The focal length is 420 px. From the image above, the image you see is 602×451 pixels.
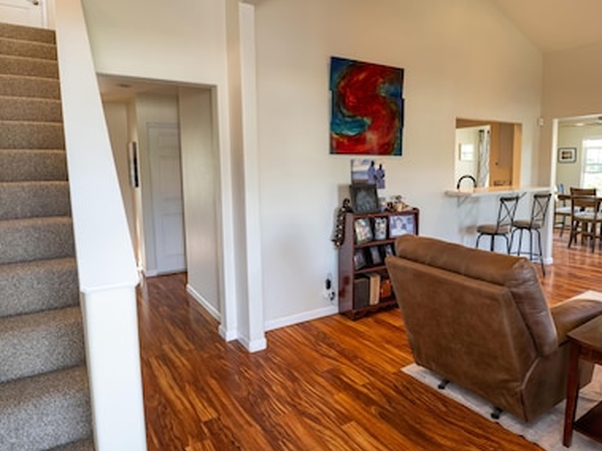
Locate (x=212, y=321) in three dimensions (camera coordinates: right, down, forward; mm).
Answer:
(-830, 922, 4242)

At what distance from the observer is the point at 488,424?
7.67 ft

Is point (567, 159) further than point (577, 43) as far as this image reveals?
Yes

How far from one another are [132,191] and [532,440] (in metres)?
5.68

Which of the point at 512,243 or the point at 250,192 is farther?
the point at 512,243

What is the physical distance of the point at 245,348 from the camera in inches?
142

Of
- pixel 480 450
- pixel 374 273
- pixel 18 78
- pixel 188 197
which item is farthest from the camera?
pixel 188 197

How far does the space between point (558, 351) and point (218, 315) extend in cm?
297

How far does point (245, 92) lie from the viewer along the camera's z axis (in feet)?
10.9

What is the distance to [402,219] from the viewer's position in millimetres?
4380

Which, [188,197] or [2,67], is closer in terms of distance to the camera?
[2,67]

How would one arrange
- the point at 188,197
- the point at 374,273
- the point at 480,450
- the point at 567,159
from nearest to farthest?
the point at 480,450
the point at 374,273
the point at 188,197
the point at 567,159

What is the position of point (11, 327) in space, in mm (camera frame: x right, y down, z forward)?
(-1086, 386, 1765)

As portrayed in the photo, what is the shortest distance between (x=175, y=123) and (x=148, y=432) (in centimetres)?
414

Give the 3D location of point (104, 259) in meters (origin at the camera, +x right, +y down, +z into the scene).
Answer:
(-0.54, 0.09, 1.25)

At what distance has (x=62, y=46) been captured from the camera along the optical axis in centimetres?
191

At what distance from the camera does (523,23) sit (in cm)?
533

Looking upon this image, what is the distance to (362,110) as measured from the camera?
4.19m

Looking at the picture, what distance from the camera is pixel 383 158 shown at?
441 centimetres

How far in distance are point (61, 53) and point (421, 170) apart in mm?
3736

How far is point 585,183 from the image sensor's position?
891cm

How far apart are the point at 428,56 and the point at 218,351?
379 centimetres

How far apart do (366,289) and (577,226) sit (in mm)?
5924
